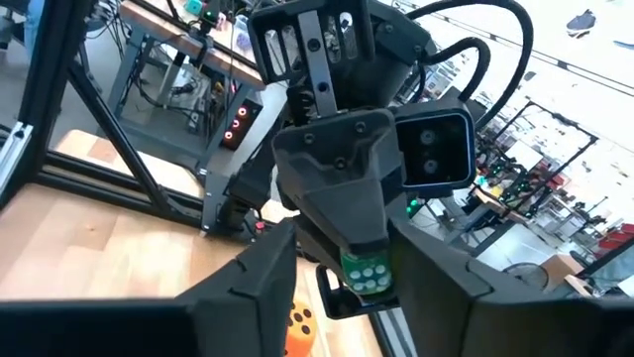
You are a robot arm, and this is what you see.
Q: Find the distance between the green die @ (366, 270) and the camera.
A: 12.0 cm
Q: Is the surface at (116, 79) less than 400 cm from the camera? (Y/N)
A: Y
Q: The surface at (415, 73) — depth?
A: 20.1 cm
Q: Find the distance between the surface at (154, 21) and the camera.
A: 151.7 cm
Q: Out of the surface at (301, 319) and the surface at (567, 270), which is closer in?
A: the surface at (301, 319)
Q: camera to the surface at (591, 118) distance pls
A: 375.7 cm
